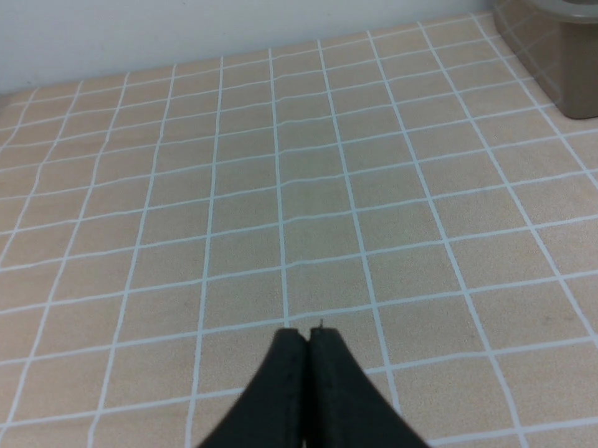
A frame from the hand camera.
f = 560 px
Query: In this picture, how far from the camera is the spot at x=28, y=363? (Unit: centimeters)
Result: 28.6
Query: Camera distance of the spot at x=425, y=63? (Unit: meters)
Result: 0.448
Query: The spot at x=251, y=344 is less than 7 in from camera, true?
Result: no
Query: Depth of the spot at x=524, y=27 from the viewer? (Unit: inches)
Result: 15.3
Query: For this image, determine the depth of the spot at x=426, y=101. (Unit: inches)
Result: 16.1
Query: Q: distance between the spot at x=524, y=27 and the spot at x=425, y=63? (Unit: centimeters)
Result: 8.1
